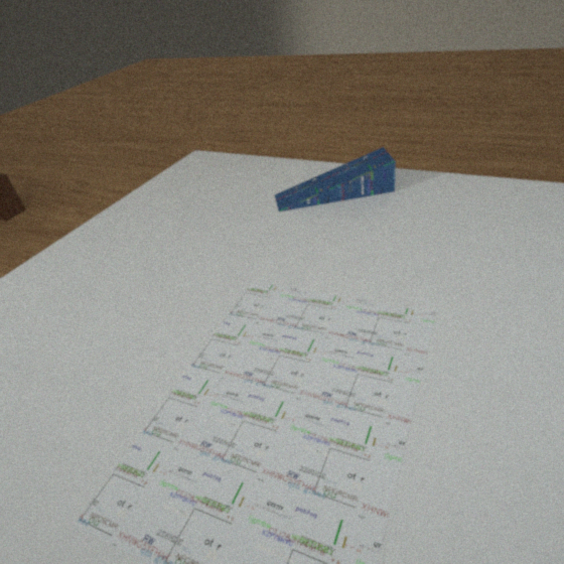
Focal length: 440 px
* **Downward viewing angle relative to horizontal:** 37°
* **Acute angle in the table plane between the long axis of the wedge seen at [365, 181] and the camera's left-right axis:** 7°
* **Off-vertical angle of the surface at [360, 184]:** 0°
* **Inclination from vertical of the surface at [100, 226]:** 90°
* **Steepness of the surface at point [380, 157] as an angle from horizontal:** 15°
